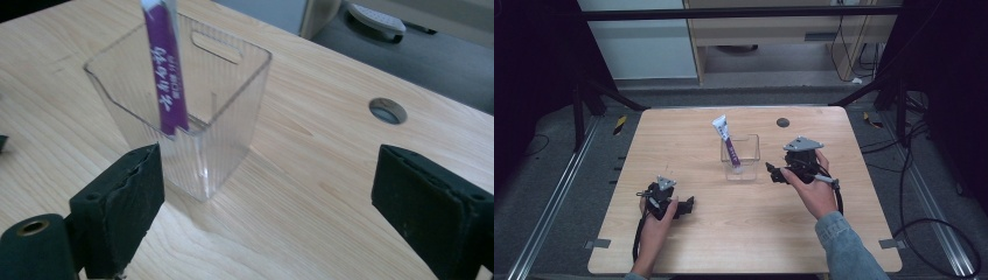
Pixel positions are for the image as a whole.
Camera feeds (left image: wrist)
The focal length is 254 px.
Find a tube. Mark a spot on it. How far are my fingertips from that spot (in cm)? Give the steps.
Where the fingertips would meet: pixel (266, 154), depth ≈ 11.2 cm
Tube: pixel (166, 76), depth ≈ 20.8 cm
Ahead = object depth − fingertip depth = 20.8 − 11.2 = 9.6 cm
Right of the fingertips ≈ -7.5 cm
Down from the fingertips ≈ -5.8 cm
Distance = √(ahead² + right² + down²) = √(9.6² + (-7.5)² + (-5.8)²) = 13.5 cm
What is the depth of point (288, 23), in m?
1.390
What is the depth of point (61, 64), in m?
0.341
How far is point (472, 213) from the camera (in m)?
0.058
